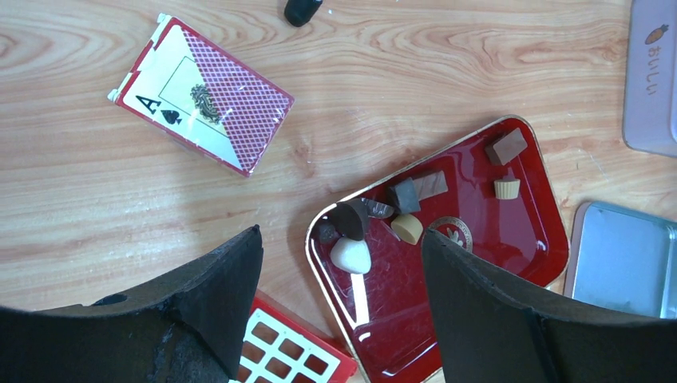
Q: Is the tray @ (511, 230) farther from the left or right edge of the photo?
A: Left.
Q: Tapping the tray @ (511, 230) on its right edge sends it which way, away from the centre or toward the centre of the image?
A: Toward the centre.
